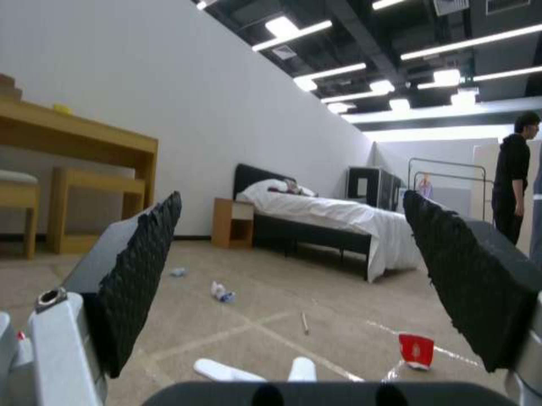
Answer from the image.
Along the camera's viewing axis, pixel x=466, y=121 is 7.45 m out.
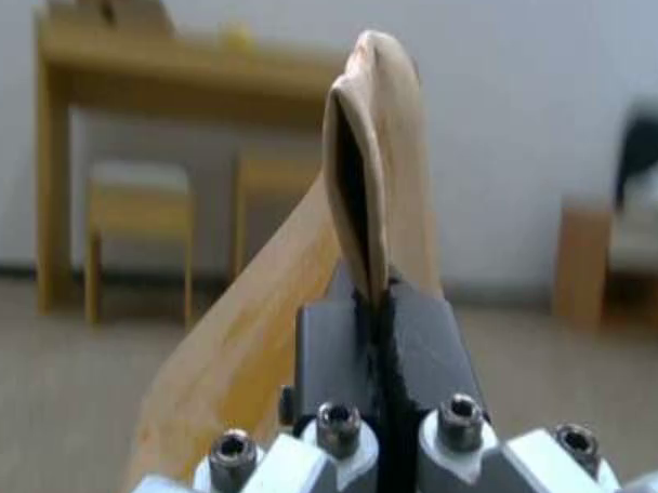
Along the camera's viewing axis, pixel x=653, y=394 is 1.74 m out.
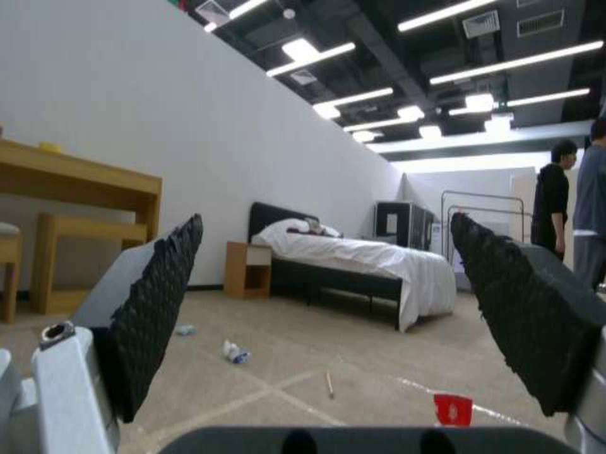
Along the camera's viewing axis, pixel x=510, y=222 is 5.52 m out.
